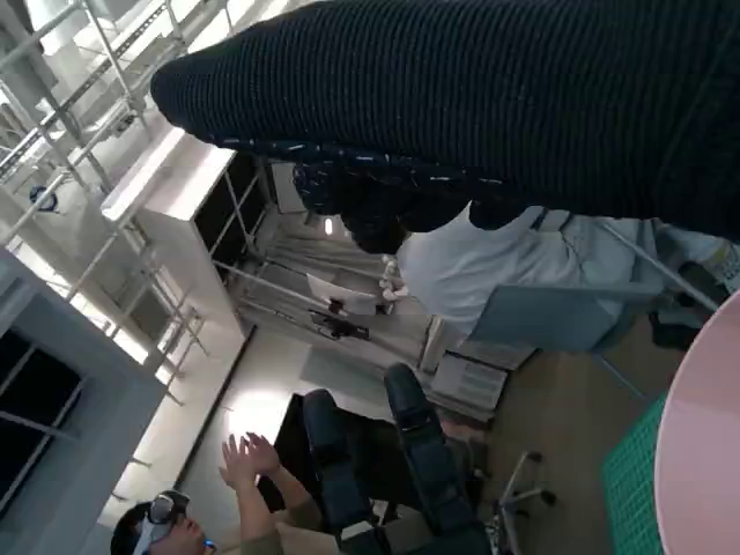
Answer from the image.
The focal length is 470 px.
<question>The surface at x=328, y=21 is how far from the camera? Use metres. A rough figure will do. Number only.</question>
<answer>0.07</answer>
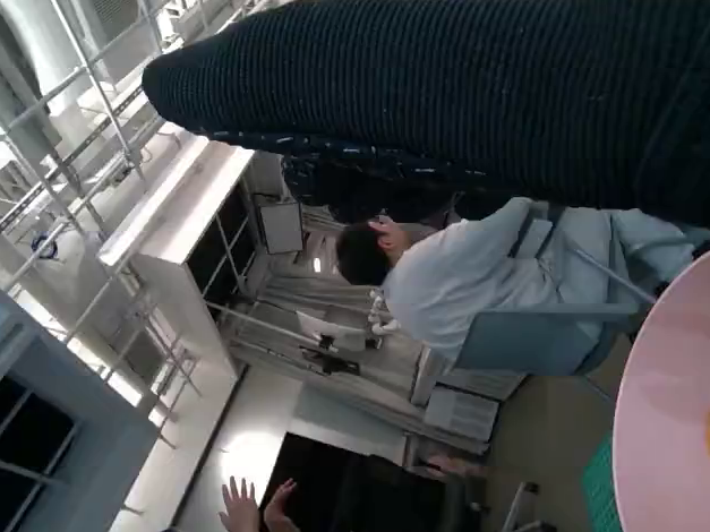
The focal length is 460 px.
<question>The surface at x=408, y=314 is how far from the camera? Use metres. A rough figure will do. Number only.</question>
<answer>1.32</answer>
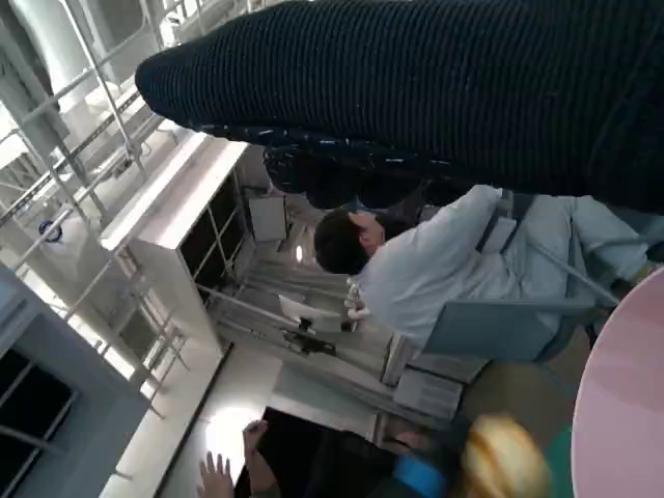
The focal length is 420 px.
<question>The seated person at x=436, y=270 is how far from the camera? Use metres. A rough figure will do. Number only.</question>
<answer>1.11</answer>
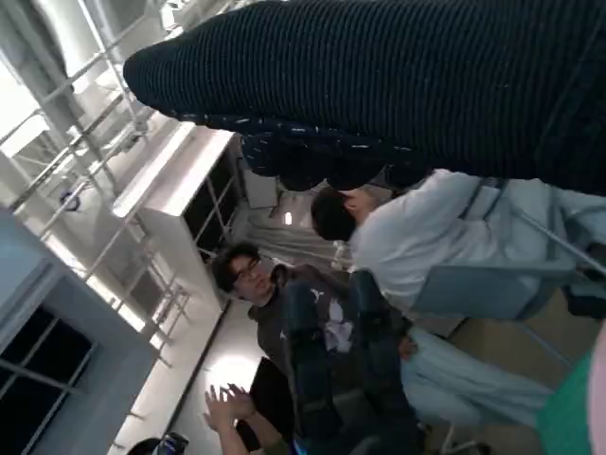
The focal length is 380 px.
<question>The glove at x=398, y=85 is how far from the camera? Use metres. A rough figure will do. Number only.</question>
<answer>0.06</answer>
